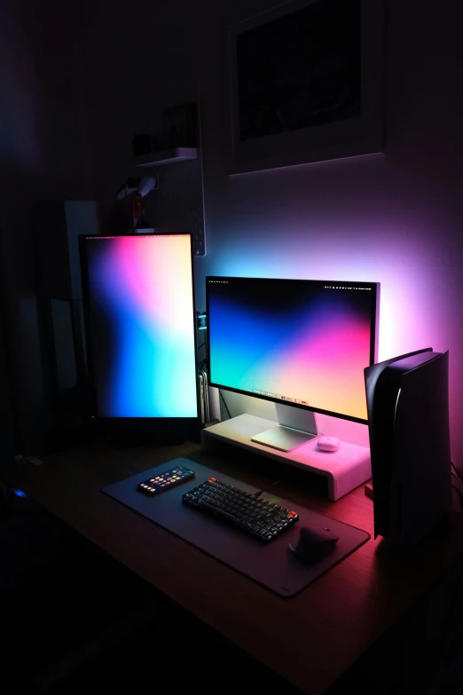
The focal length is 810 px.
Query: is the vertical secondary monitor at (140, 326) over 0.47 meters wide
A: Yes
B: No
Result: B
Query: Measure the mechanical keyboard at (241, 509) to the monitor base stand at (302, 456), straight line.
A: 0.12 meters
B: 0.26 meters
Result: B
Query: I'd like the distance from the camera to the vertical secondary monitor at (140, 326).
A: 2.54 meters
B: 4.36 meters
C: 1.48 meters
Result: A
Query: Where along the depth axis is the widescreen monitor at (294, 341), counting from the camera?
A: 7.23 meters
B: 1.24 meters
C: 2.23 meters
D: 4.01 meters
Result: C
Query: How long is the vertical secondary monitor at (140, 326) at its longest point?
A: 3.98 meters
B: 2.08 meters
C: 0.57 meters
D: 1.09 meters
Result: C
